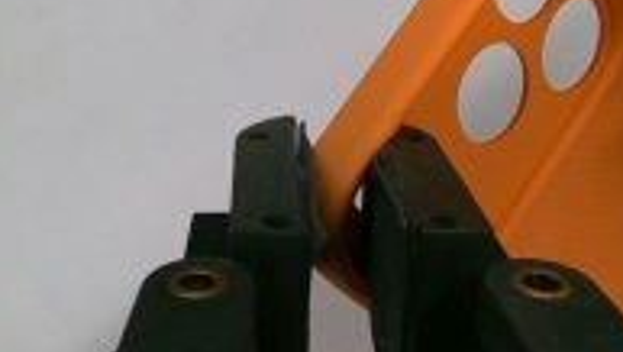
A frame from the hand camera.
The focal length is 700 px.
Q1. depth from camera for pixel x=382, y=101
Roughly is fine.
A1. In camera coordinates, pixel x=382, y=101 has a depth of 10cm.

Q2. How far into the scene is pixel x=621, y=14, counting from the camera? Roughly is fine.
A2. The scene depth at pixel x=621, y=14 is 12cm.

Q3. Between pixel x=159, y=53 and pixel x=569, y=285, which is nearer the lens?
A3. Of pixel x=569, y=285 and pixel x=159, y=53, the one in front from the camera's view is pixel x=569, y=285.

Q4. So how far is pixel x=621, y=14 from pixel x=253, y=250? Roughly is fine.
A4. The distance separating pixel x=621, y=14 and pixel x=253, y=250 is roughly 8cm.

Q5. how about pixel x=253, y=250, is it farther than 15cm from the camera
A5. no

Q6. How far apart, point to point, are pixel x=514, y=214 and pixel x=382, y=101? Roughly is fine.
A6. The straight-line distance between pixel x=514, y=214 and pixel x=382, y=101 is 4cm.

